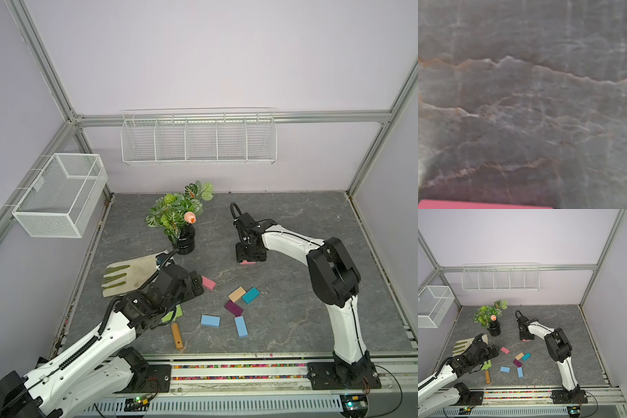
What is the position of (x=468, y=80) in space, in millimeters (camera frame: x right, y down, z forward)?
(-22, -9, 85)

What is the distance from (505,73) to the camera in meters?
0.086

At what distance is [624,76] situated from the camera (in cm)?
9.3

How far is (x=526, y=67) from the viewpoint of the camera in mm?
87

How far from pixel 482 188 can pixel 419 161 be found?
0.100 ft

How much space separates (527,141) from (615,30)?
51 mm

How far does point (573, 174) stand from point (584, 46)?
49 millimetres

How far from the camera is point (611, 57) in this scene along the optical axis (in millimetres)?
91

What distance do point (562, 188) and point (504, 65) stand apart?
0.056 m

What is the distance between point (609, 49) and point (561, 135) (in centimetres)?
3.5

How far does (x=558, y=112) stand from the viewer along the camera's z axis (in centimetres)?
9.2

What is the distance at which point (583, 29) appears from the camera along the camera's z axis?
0.087 m

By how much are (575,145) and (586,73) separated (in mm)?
28

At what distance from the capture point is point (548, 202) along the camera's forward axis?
0.099m

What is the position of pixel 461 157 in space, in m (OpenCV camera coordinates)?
(-0.027, 0.021, 0.090)

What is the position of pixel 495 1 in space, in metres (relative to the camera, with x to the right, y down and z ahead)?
(-0.011, -0.036, 0.081)

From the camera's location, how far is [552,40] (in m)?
0.086

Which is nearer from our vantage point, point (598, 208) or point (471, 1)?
point (471, 1)

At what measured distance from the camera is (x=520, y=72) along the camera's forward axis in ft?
0.285
